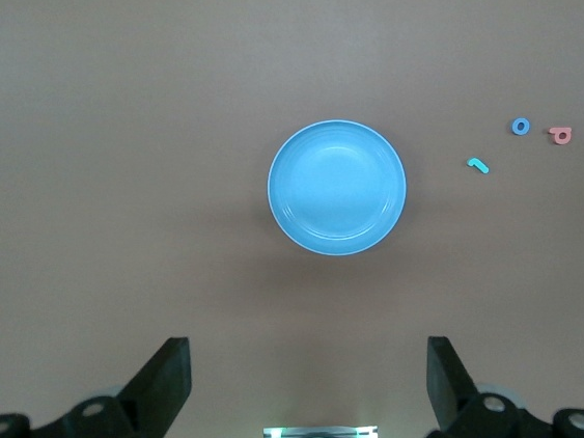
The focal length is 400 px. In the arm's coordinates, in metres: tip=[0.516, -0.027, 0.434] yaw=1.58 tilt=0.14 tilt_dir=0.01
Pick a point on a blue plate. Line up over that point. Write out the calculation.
Blue plate: at (337, 178)
Where the gripper would land: (327, 168)
Gap right in the picture ≈ 0.014 m
Gap up in the picture ≈ -0.014 m
Picture right, in the arm's axes = (cos(yaw), sin(yaw)) = (cos(1.58), sin(1.58)) = (-0.009, 1.000)
Picture up, in the arm's axes = (-sin(yaw), cos(yaw)) = (-1.000, -0.009)
Move = gap right * picture right + gap up * picture up = 0.014 * (-0.009, 1.000) + (-0.014) * (-1.000, -0.009) = (0.014, 0.014) m
New position = tip + move = (0.516, -0.027) + (0.014, 0.014) = (0.530, -0.013) m
Distance to move = sqrt(0.014^2 + 0.014^2) = 0.01980 m
Already lined up (within 0.02 m)? 0.01980 < 0.02, so yes
